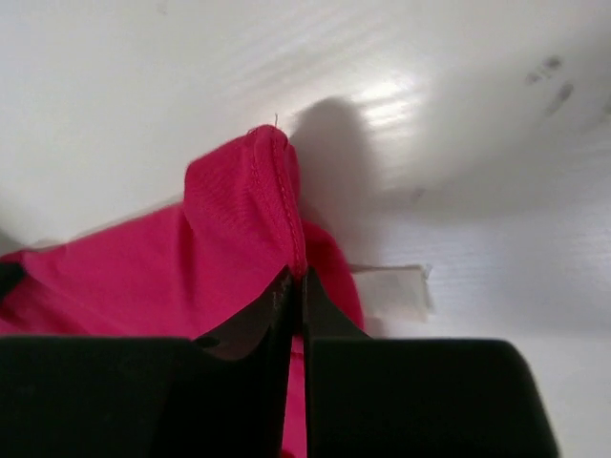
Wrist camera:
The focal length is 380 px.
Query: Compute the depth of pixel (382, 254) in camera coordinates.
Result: 168 mm.
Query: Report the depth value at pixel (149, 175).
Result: 207 mm.
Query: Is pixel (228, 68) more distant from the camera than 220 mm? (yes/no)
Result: No.
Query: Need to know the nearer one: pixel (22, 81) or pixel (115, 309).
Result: Pixel (22, 81).
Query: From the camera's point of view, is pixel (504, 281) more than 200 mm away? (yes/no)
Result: No.
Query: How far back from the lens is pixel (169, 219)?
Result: 209 mm.
